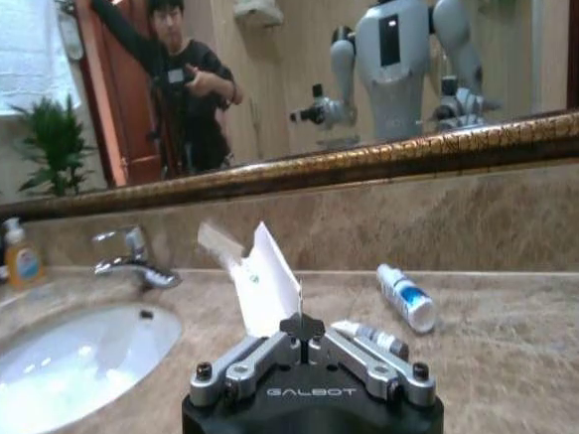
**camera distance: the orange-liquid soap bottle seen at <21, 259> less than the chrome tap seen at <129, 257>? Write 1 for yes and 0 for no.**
0

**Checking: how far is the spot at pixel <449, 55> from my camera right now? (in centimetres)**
128.0

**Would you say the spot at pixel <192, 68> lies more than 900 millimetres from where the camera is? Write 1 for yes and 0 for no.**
1

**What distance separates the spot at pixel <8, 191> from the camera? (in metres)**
1.277

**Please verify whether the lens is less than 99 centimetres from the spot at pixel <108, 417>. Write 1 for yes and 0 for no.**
1

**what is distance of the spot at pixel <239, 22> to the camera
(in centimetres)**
260.4

